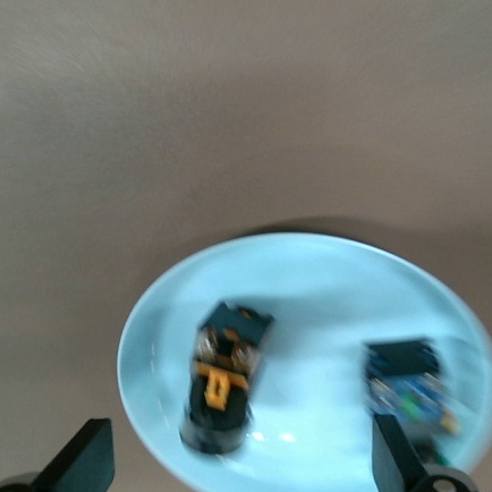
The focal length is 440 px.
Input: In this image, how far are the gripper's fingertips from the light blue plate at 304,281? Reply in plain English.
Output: The light blue plate at 304,281 lies roughly 6.9 centimeters from the fingertips.
